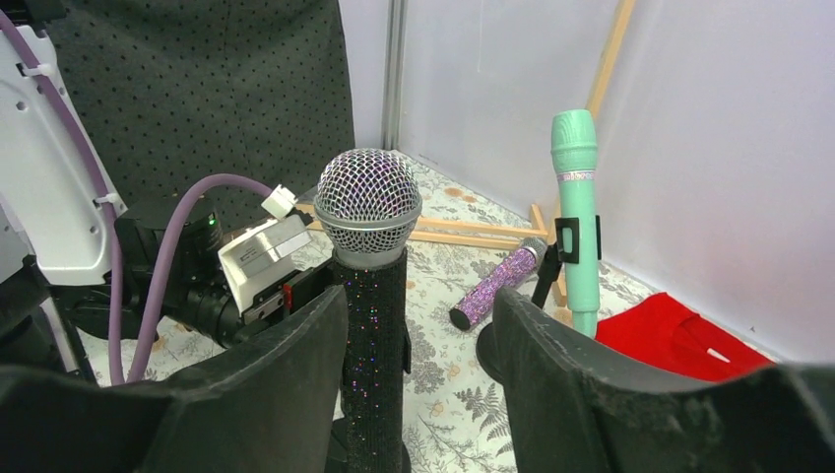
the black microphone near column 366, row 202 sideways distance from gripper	24 millimeters to the left
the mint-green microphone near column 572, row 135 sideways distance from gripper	148 millimeters to the right
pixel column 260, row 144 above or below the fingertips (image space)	above
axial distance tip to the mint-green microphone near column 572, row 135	264 millimeters
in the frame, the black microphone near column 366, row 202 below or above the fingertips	above
